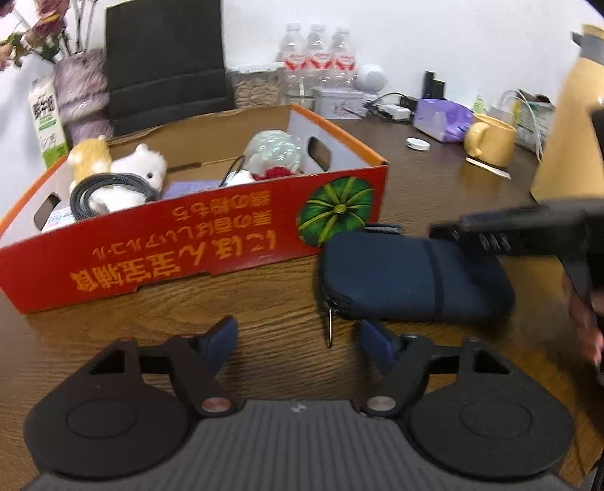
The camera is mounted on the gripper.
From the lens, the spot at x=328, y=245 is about 19.0 centimetres away.
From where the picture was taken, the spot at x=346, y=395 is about 13.6 centimetres away.
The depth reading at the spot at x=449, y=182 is 33.4 centimetres.
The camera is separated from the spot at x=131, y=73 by 40.3 centimetres.
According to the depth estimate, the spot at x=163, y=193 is 29.2 centimetres from the camera.
